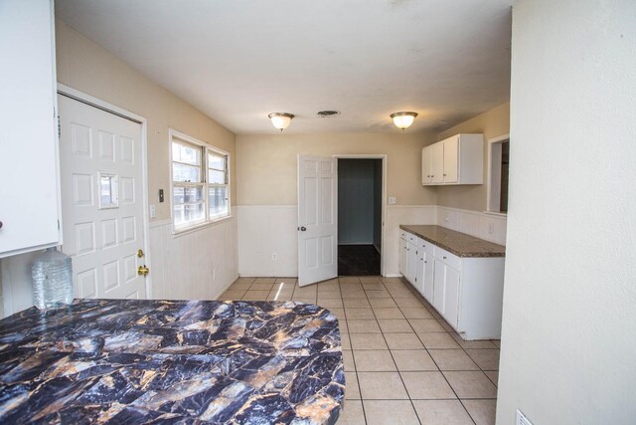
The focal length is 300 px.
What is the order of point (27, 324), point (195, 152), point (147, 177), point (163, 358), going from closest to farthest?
point (163, 358), point (27, 324), point (147, 177), point (195, 152)

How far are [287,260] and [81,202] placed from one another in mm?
3545

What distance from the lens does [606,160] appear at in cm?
104

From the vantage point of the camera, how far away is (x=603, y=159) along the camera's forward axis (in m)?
1.05

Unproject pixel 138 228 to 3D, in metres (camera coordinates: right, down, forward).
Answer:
(-1.44, 0.13, 2.39)

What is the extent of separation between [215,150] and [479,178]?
3.45 m

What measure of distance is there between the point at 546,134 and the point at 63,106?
2491 mm

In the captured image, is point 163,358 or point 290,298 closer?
point 163,358

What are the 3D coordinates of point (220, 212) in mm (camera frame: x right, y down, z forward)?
(-1480, 0, 4512)

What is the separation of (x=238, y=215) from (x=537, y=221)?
4.39 m

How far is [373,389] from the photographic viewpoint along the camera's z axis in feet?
7.20

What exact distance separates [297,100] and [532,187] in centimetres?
237

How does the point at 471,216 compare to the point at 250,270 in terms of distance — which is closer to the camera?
the point at 471,216

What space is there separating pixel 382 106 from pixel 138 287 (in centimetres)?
296

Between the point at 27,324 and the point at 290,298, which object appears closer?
the point at 27,324

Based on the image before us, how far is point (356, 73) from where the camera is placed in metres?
2.43

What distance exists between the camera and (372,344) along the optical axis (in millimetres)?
2838

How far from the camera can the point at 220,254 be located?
427 centimetres

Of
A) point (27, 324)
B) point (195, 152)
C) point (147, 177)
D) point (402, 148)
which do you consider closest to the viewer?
point (27, 324)

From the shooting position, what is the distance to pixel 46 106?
122cm

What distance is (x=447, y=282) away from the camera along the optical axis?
314 centimetres

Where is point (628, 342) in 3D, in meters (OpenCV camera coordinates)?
(0.99, 0.42, 0.95)

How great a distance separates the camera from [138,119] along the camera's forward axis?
237cm
